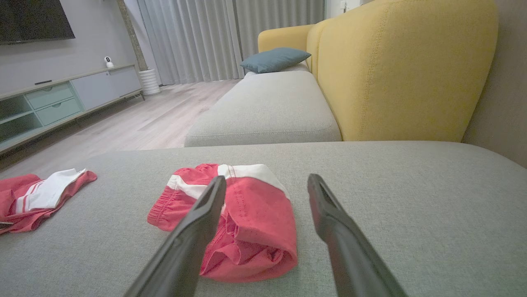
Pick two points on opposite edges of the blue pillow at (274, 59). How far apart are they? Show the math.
Physical size ≈ 52.3 cm
Endpoints: (245, 68), (305, 51)
Size in the image = √((305 - 245)² + (68 - 51)²) = 62 px
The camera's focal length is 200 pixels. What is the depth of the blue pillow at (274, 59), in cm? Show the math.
Distance from the camera = focal length · physical size / size in the image = 200 · 52.3 / 62 = 168.7 cm
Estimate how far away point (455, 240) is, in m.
0.233
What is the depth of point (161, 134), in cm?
169.9
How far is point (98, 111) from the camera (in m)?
2.641
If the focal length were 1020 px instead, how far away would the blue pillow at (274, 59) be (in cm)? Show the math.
Distance from the camera = focal length · physical size / size in the image = 1020 · 52.3 / 62 = 860.4 cm
